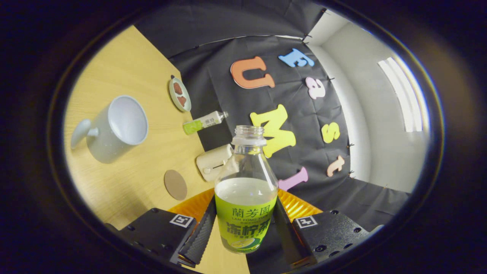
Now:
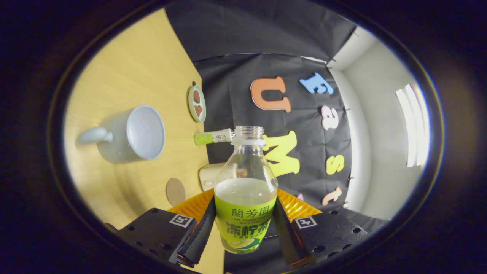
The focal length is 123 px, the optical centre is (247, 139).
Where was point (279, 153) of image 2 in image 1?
[272, 128]
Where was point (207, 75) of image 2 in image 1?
[185, 67]
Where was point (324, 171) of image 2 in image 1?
[322, 141]
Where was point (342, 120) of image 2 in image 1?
[329, 89]
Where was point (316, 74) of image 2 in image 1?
[294, 50]
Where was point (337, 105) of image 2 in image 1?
[320, 75]
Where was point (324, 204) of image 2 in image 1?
[329, 176]
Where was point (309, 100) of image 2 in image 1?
[291, 73]
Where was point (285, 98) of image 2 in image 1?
[267, 75]
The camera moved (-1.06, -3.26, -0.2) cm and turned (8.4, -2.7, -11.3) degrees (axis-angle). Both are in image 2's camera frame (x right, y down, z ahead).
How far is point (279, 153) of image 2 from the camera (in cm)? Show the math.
Same point in image 1: (272, 128)
Lens distortion: small
With the camera's turn undone = (272, 128) rotated by (-8.4, 2.7, 11.3) degrees = (278, 152)
Parallax in x = 278 - 279 = -1 px, too small to triangulate
Depth ≈ 83.4 cm
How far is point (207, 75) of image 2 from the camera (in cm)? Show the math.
Same point in image 1: (185, 67)
Lens distortion: too large to triangulate
Depth ≈ 75.5 cm
